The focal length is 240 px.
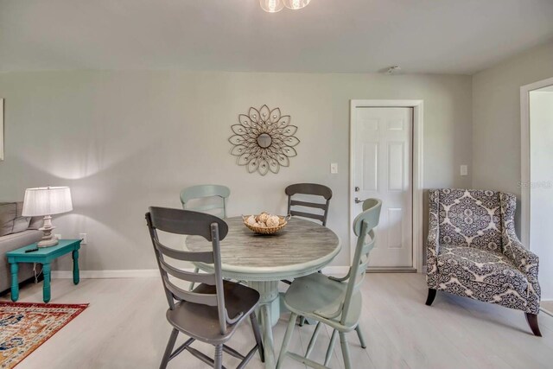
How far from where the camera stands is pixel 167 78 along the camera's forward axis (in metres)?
2.52

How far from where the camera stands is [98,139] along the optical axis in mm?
2512

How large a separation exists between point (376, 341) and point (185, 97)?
9.11 ft

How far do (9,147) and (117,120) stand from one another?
1156 millimetres

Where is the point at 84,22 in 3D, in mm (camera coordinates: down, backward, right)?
(-1164, -1700, -1384)

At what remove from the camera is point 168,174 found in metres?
2.56

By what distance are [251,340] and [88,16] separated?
253 cm

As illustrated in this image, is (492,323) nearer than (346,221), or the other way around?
(492,323)

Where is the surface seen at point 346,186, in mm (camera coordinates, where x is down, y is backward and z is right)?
(19, -2631, 775)

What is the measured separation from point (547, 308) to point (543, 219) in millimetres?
749

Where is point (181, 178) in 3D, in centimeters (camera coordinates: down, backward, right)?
(-7, -257, -104)

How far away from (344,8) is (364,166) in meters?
1.58

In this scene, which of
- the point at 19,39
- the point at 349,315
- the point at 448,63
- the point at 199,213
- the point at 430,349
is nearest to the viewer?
the point at 199,213

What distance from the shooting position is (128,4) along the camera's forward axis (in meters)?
1.51

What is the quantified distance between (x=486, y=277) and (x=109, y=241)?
3.50 metres

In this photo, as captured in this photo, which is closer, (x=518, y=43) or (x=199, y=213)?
(x=199, y=213)

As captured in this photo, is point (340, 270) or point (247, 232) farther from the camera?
point (340, 270)

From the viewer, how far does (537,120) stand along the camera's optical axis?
206cm

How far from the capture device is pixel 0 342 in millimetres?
1594

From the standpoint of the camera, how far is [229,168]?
259 cm

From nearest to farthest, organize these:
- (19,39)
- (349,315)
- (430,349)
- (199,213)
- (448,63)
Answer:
1. (199,213)
2. (349,315)
3. (430,349)
4. (19,39)
5. (448,63)

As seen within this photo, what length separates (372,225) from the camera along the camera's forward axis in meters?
1.04

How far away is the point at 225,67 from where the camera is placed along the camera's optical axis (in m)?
2.44
